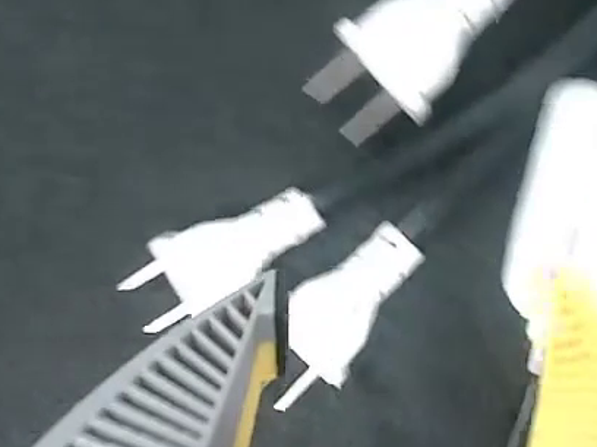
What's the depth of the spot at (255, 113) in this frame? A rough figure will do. It's about 16 cm away.
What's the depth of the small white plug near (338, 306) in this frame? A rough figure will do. It's about 16 cm away.
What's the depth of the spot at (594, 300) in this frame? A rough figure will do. It's about 11 cm away.
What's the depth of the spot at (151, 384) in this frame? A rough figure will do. It's about 10 cm away.
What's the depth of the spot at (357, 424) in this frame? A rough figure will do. It's about 17 cm away.
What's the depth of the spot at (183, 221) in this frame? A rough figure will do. It's about 17 cm away.
